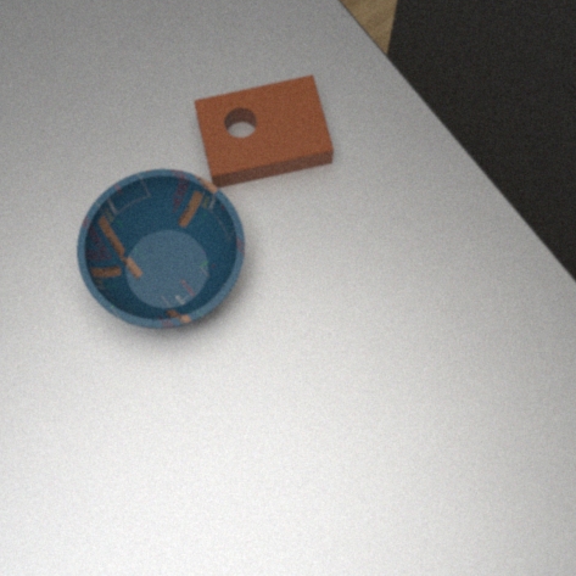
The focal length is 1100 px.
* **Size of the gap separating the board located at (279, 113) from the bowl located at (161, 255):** 1.5cm
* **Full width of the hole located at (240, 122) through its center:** 1.8cm
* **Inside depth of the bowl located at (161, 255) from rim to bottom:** 3.4cm
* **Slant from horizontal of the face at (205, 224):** 57 degrees
